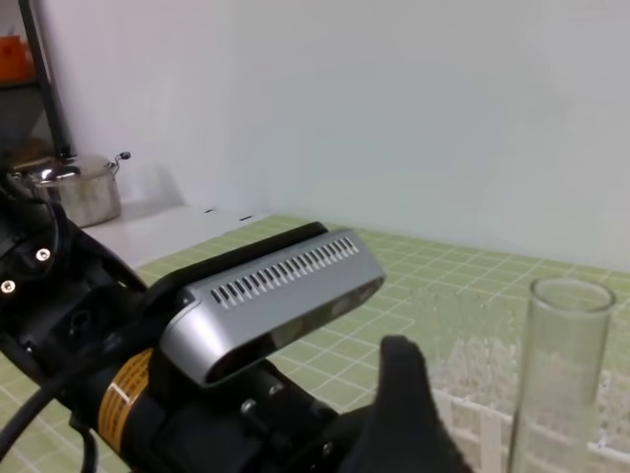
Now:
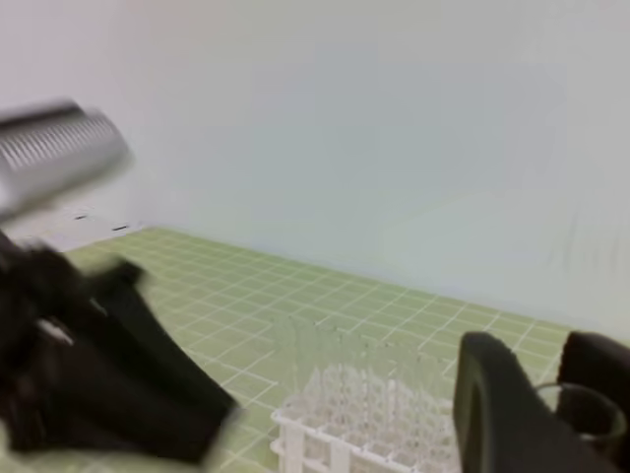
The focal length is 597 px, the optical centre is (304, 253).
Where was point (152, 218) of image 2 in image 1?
[275, 206]
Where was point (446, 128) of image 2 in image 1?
[577, 85]
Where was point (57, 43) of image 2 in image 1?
[178, 48]
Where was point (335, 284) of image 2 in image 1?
[463, 258]
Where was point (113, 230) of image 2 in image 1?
[240, 220]
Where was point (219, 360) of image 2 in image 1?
[353, 337]
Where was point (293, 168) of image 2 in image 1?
[412, 144]
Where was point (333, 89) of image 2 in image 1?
[450, 58]
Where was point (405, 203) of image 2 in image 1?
[535, 169]
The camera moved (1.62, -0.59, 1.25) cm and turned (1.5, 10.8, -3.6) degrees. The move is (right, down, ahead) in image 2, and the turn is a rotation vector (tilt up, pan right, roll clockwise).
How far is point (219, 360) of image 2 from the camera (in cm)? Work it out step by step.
Same point in image 1: (353, 337)
Lens distortion: small
Without the rotation = (353, 337) rotated by (-1.5, -10.8, 3.6) degrees = (234, 353)
Shift in x = 234 − 219 = 15 px
Pixels from centre = 234 − 304 = -70 px
Depth = (focal length × move right − pixels from centre × move ahead) / shift = (597 × 1.62 − (-70) × 1.25) / 15 = (967.14 − (-87.5)) / 15 = 1054.64 / 15 = 70.3 cm
